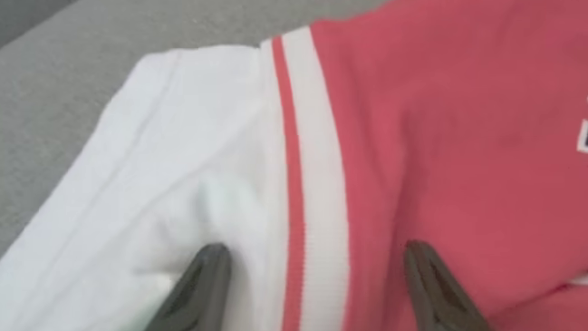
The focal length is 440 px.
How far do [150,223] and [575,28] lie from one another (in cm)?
14.3

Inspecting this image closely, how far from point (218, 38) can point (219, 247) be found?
0.11 meters

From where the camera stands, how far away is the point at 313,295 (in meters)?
0.09

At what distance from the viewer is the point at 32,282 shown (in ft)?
0.42

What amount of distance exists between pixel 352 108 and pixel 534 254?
59mm

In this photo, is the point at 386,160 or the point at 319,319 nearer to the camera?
the point at 319,319

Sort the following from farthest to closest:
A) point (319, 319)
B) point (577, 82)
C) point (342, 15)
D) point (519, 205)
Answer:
point (342, 15) > point (577, 82) > point (519, 205) > point (319, 319)

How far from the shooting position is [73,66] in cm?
19.4

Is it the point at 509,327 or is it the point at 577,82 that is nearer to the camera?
the point at 509,327

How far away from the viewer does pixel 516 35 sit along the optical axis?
5.54 inches

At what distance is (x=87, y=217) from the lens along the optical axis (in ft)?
0.45

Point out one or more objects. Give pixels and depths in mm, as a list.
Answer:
- white sleeve (142, 173): 137 mm

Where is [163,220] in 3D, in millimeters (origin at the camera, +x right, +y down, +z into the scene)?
(-34, 15, 116)

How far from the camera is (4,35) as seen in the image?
34.6cm

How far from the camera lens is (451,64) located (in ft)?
0.45

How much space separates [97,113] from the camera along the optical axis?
0.567 feet

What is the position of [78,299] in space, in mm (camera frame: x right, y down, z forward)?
(-56, 35, 113)
